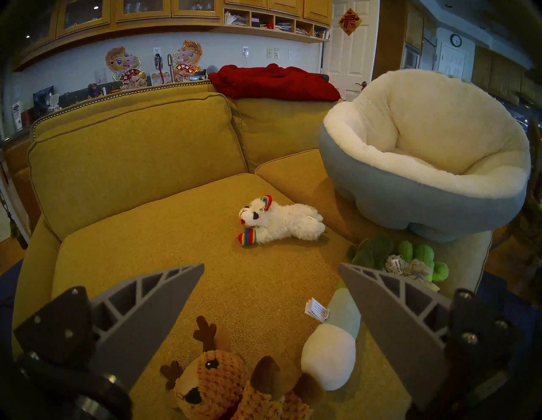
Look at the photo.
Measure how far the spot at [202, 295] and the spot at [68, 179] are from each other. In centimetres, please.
~48.8 cm

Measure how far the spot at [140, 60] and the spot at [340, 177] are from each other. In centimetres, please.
~200.0 cm

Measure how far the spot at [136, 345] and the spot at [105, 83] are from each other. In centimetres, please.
~211.6 cm

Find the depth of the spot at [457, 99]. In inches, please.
~14.4 in

